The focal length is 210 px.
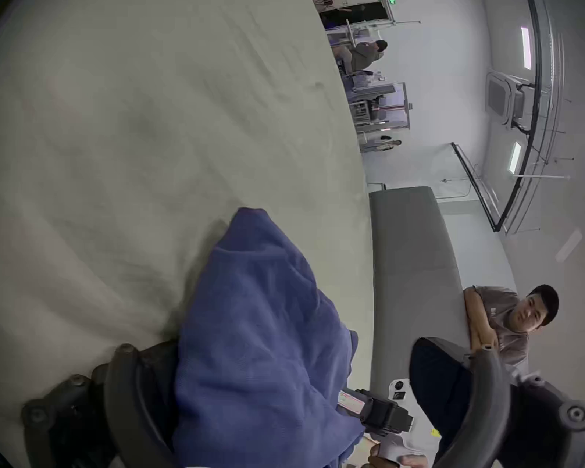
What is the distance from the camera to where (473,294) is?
2.460 feet

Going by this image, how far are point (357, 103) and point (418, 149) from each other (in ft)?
9.298

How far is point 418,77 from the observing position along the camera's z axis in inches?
175.26

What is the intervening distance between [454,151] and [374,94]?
3459mm

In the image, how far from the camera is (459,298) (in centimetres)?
79.9

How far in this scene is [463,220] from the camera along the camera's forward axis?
20.622 ft

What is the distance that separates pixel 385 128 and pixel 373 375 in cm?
752.5

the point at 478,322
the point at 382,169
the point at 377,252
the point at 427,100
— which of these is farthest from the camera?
the point at 382,169

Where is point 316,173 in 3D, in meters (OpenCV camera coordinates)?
(0.035, -0.091, 0.302)

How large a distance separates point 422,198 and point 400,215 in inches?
9.34

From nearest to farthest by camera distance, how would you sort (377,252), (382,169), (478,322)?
(478,322), (377,252), (382,169)

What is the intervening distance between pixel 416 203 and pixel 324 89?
1.180 meters

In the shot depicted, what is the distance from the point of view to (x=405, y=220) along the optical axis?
4.083 feet

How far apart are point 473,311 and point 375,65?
22.654ft

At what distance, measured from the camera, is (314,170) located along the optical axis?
0.296 metres

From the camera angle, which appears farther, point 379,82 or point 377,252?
point 379,82

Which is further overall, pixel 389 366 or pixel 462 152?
pixel 462 152

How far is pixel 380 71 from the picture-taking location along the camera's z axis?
4.739m

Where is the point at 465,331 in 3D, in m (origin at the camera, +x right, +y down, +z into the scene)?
(0.816, 0.458, 0.691)

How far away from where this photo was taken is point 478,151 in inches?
215.46

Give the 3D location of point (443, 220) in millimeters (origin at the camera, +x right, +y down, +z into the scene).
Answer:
(977, -97, 1125)

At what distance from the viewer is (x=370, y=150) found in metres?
6.705

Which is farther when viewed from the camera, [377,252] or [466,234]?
[466,234]
